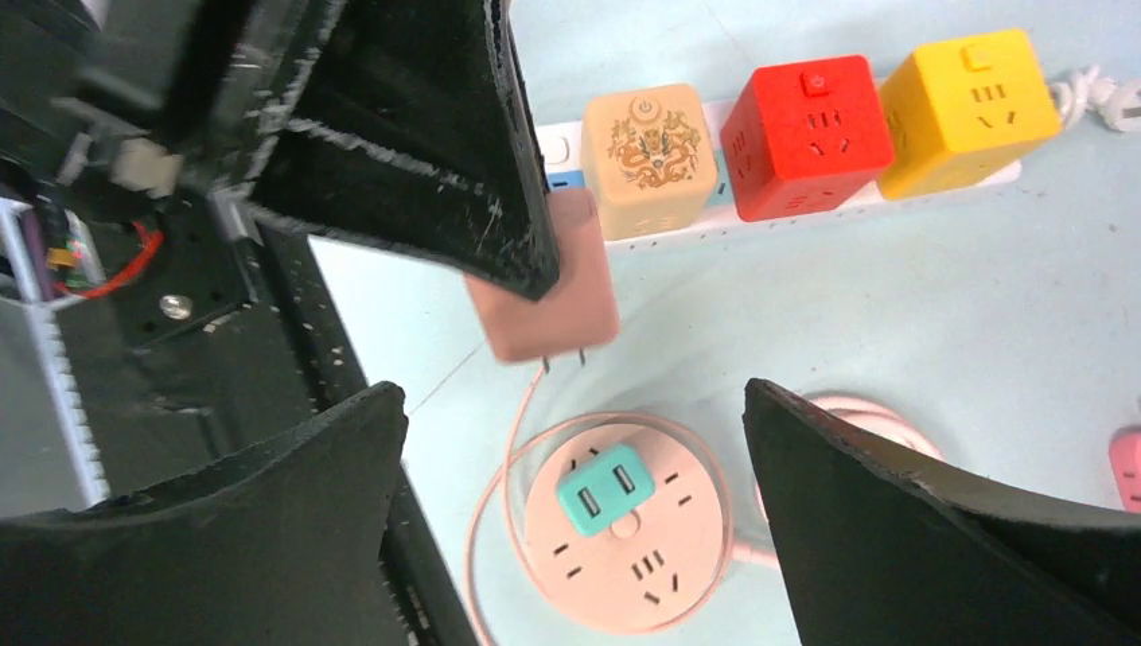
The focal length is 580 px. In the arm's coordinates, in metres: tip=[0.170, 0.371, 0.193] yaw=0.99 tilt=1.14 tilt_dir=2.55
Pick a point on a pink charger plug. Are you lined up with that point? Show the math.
Pink charger plug: at (564, 323)
Going straight down, the gripper lands at: (570, 434)
Offset right in the image ≈ -0.002 m
Offset up in the image ≈ 0.023 m
Image right, in the arm's axes = (cos(yaw), sin(yaw)) = (cos(0.99), sin(0.99)) = (0.549, 0.836)
Image up, in the arm's axes = (-sin(yaw), cos(yaw)) = (-0.836, 0.549)
Move = offset right × image right + offset up × image up = -0.002 × (0.549, 0.836) + 0.023 × (-0.836, 0.549) = (-0.020, 0.011) m
Target = tip + move = (0.170, 0.371) + (-0.020, 0.011) = (0.150, 0.382) m
Length of the move = √((-0.020)² + 0.011²) = 0.023 m
Lined up (within 0.02 m)? 0.023 ≥ 0.02, so no
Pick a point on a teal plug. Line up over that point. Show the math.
Teal plug: at (607, 485)
Going straight down, the gripper lands at: (570, 434)
Offset right in the image ≈ 0.016 m
Offset up in the image ≈ -0.024 m
Image right, in the arm's axes = (cos(yaw), sin(yaw)) = (cos(0.99), sin(0.99)) = (0.549, 0.836)
Image up, in the arm's axes = (-sin(yaw), cos(yaw)) = (-0.836, 0.549)
Move = offset right × image right + offset up × image up = 0.016 × (0.549, 0.836) + (-0.024) × (-0.836, 0.549) = (0.029, 0.000) m
Target = tip + move = (0.170, 0.371) + (0.029, 0.000) = (0.199, 0.371) m
Length of the move = √(0.029² + 0.000²) = 0.029 m
Lined up before the move (within 0.02 m)? 0.029 ≥ 0.02, so no
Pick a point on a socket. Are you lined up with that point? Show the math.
Socket: at (627, 578)
Going straight down, the gripper lands at: (570, 434)
Offset right in the image ≈ 0.029 m
Offset up in the image ≈ -0.070 m
Image right, in the arm's axes = (cos(yaw), sin(yaw)) = (cos(0.99), sin(0.99)) = (0.549, 0.836)
Image up, in the arm's axes = (-sin(yaw), cos(yaw)) = (-0.836, 0.549)
Move = offset right × image right + offset up × image up = 0.029 × (0.549, 0.836) + (-0.070) × (-0.836, 0.549) = (0.074, -0.014) m
Target = tip + move = (0.170, 0.371) + (0.074, -0.014) = (0.244, 0.357) m
Length of the move = √(0.074² + (-0.014)²) = 0.075 m
Lined up (within 0.02 m)? 0.075 ≥ 0.02, so no
